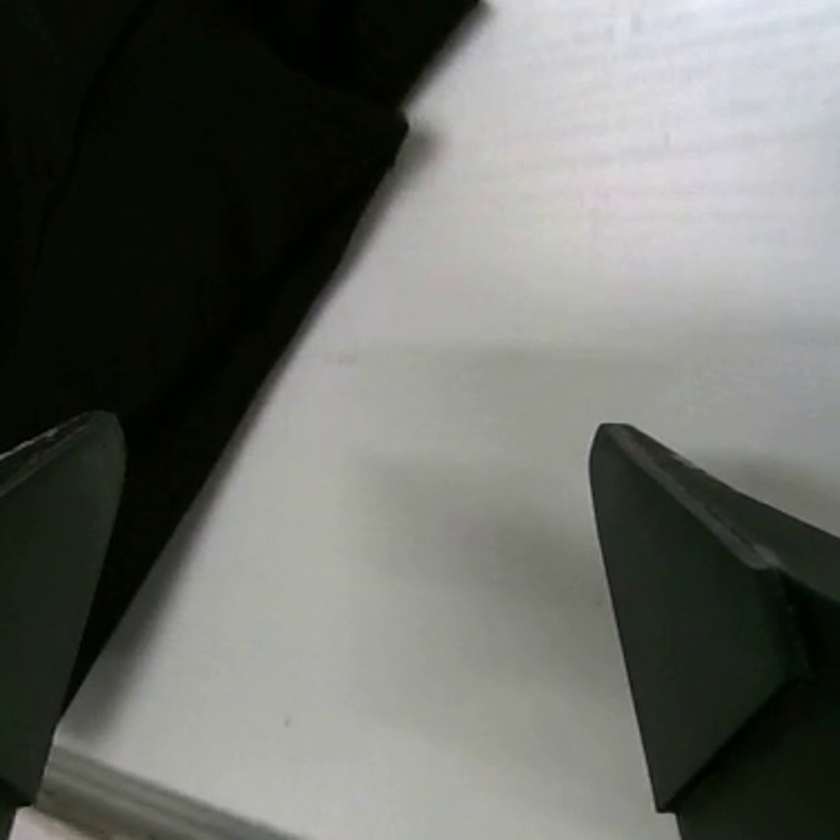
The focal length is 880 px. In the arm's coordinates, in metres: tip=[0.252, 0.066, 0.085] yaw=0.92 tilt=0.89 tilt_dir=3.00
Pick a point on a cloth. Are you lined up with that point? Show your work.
Cloth: at (183, 1)
Where the gripper would land if lowered vertically: (519, 379)
Offset right in the image ≈ -0.091 m
Offset up in the image ≈ 0.094 m
Image right, in the arm's axes = (cos(yaw), sin(yaw)) = (cos(0.92), sin(0.92)) = (0.606, 0.796)
Image up, in the arm's axes = (-sin(yaw), cos(yaw)) = (-0.796, 0.606)
Move = offset right × image right + offset up × image up = -0.091 × (0.606, 0.796) + 0.094 × (-0.796, 0.606) = (-0.130, -0.015) m
New position = tip + move = (0.252, 0.066) + (-0.130, -0.015) = (0.122, 0.051) m
Length of the move = √((-0.130)² + (-0.015)²) = 0.131 m
Lined up (within 0.02 m)? 0.131 ≥ 0.02, so no
